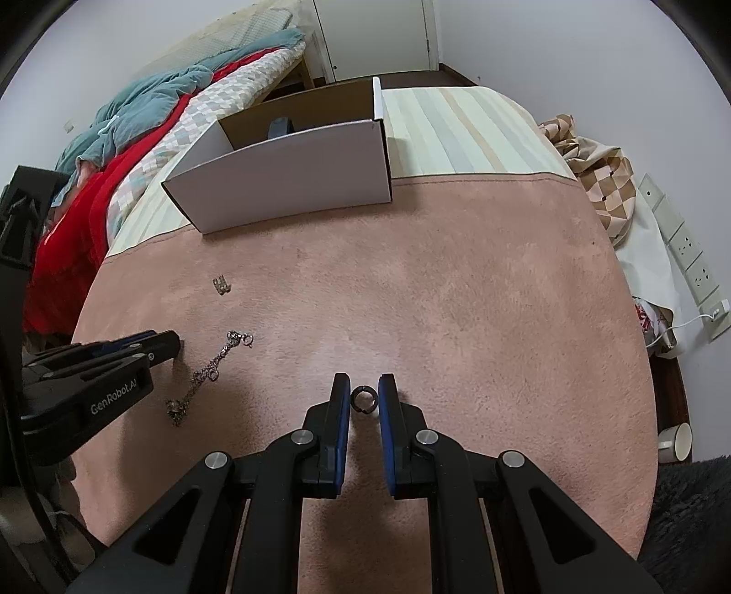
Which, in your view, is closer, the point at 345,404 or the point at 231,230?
the point at 345,404

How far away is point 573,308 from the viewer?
0.142 metres

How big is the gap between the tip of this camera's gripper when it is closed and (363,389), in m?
0.006

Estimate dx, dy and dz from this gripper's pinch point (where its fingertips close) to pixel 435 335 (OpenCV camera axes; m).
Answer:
(0.038, -0.023, 0.021)

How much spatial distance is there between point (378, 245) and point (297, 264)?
5.7cm

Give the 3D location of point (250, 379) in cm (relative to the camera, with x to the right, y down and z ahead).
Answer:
(-6.8, 4.1, 15.5)

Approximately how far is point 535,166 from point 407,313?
207 mm

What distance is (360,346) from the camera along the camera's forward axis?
0.508 feet

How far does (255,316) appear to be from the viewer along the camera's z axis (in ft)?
0.579

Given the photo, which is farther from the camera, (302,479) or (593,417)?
(593,417)

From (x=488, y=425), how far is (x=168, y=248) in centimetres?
31.5

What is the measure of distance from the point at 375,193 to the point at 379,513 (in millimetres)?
206

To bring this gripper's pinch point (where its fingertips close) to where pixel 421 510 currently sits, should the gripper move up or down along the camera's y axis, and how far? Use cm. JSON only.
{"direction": "down", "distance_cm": 5.9}

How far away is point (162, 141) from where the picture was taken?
415 millimetres

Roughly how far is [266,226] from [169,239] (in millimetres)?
132

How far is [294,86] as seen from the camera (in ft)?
5.796

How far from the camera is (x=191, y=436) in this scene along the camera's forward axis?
5.58 inches

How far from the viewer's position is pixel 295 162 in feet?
0.568

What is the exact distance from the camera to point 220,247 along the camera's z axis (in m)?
0.218

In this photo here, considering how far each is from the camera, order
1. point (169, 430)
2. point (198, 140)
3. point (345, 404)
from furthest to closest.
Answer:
point (198, 140) > point (169, 430) > point (345, 404)

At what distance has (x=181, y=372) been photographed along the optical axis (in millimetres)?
165

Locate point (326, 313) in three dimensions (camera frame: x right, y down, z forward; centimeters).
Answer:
(-2.2, 0.2, 16.9)

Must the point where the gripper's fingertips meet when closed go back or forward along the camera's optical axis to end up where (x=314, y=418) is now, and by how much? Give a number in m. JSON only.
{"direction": "back", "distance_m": 0.041}

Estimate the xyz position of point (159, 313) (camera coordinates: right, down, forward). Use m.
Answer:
(-0.176, 0.003, 0.196)

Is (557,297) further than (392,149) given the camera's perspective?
No

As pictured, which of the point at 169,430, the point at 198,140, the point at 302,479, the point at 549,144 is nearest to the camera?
the point at 302,479

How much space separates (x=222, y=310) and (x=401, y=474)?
0.170 meters
